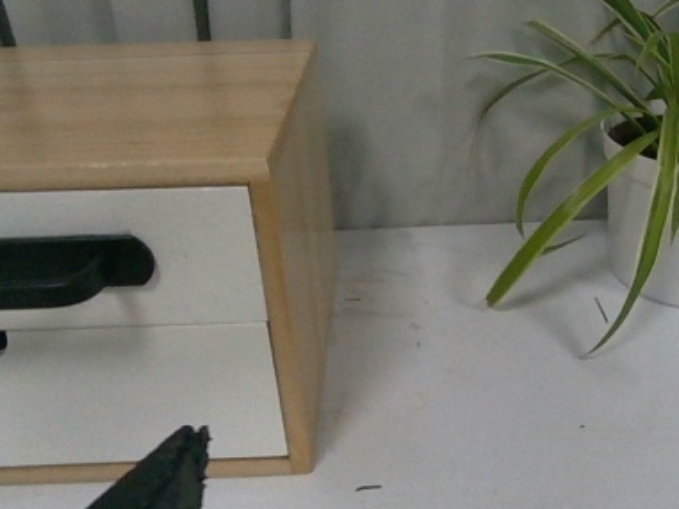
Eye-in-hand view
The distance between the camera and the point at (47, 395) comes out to 16 inches.
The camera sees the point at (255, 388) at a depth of 16 inches.
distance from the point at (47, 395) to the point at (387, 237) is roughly 15 inches
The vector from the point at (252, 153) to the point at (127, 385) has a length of 6 inches.
